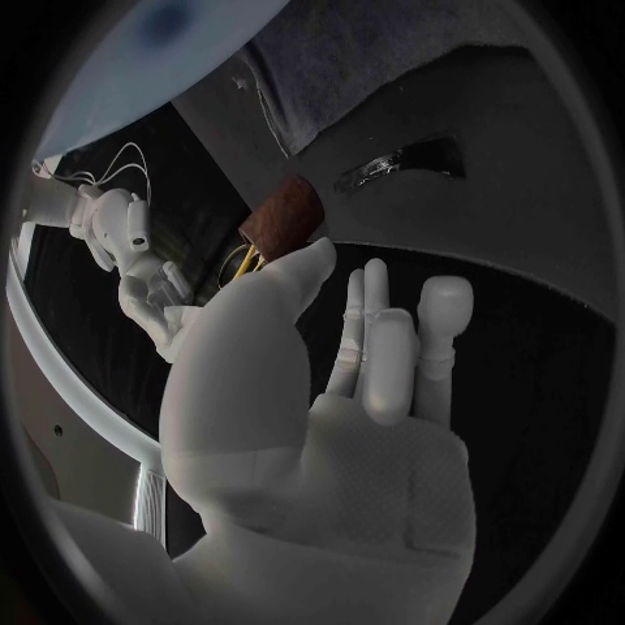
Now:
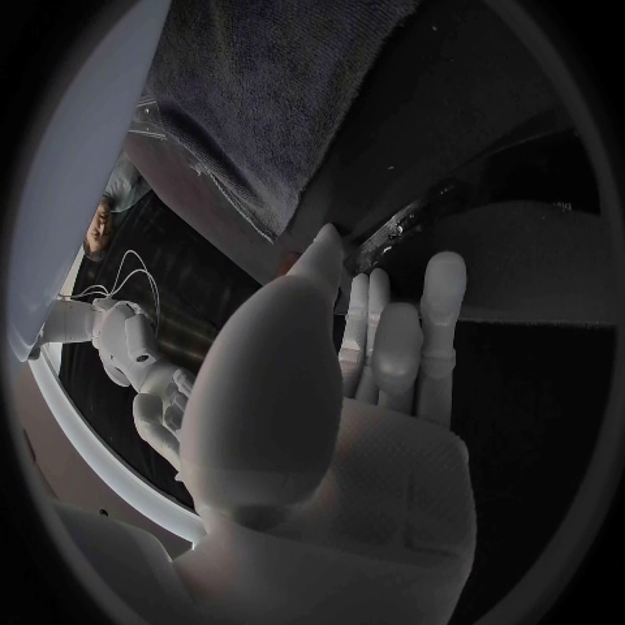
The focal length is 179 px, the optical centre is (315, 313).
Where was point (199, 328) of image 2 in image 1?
[173, 241]
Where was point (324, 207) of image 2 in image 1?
[330, 146]
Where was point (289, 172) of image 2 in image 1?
[316, 118]
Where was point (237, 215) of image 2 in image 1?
[257, 132]
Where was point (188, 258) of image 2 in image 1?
[175, 166]
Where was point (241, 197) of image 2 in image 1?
[275, 119]
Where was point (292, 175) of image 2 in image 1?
[317, 120]
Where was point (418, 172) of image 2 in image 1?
[385, 143]
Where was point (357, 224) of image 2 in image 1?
[347, 163]
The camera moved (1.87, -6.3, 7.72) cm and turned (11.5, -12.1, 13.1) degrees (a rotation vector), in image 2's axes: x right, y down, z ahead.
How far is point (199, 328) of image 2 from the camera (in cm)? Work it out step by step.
In image 1: (173, 241)
Lens distortion: too large to triangulate
Depth by eye ≈ 98.0 cm
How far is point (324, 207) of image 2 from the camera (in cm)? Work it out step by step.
In image 1: (330, 146)
Lens distortion: too large to triangulate
Depth by eye ≈ 12.6 cm
